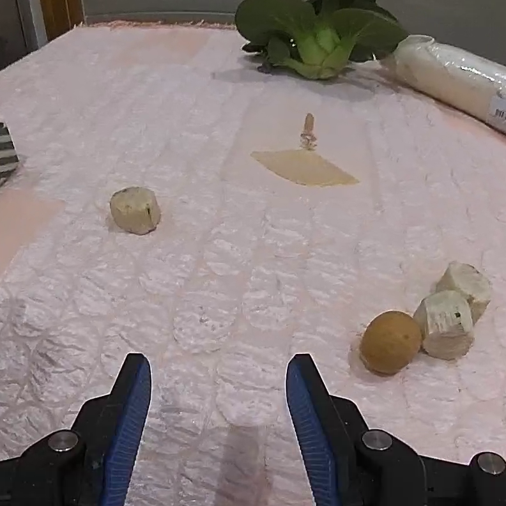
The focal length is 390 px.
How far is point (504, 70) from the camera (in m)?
0.282
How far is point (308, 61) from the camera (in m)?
0.347
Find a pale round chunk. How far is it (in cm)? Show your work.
Pixel: (132, 206)
Endpoints: (113, 218), (157, 203)
Span in the image = sqrt((157 - 113)^2 + (218 - 203)^2) = 46 px
Physical span: about 2.6 cm
Distance = focal length * physical span / span in the image = 390 * 2.6 / 46 = 22.0 cm
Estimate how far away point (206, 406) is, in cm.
15.5
